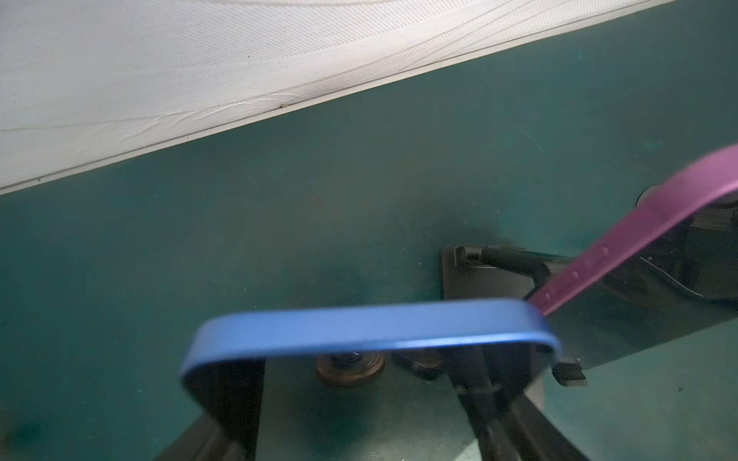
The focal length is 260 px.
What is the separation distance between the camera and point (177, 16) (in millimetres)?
165

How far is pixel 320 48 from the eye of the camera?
216 mm

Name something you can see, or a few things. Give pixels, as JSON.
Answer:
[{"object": "blue-edged phone", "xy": [371, 323]}]

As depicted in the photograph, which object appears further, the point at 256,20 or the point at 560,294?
the point at 256,20

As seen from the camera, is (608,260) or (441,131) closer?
(608,260)

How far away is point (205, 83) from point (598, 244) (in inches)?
10.46

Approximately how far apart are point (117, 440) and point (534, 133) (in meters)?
0.41

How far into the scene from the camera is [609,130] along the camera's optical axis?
0.829 ft

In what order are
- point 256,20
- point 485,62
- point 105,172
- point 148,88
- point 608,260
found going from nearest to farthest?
point 608,260 → point 256,20 → point 148,88 → point 105,172 → point 485,62

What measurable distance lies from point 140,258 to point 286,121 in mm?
164

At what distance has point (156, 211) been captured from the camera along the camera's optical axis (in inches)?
8.76

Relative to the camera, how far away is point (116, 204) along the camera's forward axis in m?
0.22

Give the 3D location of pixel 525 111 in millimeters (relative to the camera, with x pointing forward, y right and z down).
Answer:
(256, 158, -104)

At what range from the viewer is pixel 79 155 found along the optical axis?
9.08 inches

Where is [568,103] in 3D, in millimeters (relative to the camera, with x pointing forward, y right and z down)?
(259, 203, -113)

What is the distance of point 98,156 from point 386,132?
26.5 centimetres

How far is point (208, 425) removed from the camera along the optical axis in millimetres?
62

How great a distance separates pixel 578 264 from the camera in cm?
7.6
